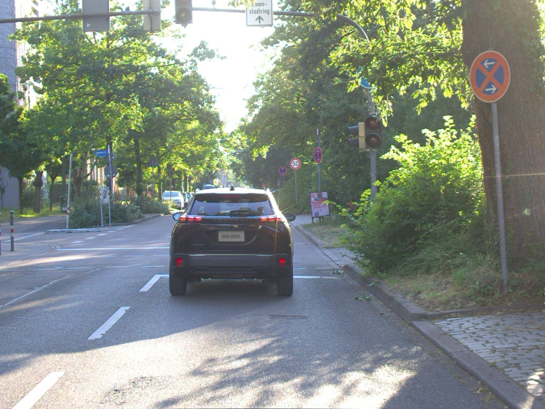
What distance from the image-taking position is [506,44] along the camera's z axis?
44.9 feet

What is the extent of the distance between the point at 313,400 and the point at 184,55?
153 ft

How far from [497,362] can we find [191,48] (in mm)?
47441

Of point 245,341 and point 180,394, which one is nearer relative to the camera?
point 180,394

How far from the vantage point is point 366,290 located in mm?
18659

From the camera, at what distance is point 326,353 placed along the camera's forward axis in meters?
11.3

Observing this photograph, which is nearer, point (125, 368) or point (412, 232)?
point (125, 368)

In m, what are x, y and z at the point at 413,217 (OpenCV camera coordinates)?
(2.29, 0.21, 19.04)

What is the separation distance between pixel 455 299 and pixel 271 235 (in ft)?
9.51

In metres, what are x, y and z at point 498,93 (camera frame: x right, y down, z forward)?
(2.63, -1.28, 13.62)

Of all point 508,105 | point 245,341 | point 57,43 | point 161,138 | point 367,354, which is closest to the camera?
point 367,354

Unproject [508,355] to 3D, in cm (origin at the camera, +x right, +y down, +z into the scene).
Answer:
(216, 137, 1073)

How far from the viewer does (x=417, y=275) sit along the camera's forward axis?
17.8 metres

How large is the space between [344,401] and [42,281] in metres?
12.7

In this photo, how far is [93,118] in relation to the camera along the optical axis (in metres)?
53.8

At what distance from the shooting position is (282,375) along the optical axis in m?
9.82

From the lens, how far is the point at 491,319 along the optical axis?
13251 mm

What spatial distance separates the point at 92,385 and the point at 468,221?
9571 millimetres

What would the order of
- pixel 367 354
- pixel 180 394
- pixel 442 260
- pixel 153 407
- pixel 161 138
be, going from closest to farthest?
1. pixel 153 407
2. pixel 180 394
3. pixel 367 354
4. pixel 442 260
5. pixel 161 138

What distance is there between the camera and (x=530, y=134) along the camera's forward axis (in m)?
13.9

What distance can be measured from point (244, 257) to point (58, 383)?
6547 millimetres

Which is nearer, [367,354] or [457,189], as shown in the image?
[367,354]

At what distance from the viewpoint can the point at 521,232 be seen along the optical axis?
14.2 metres
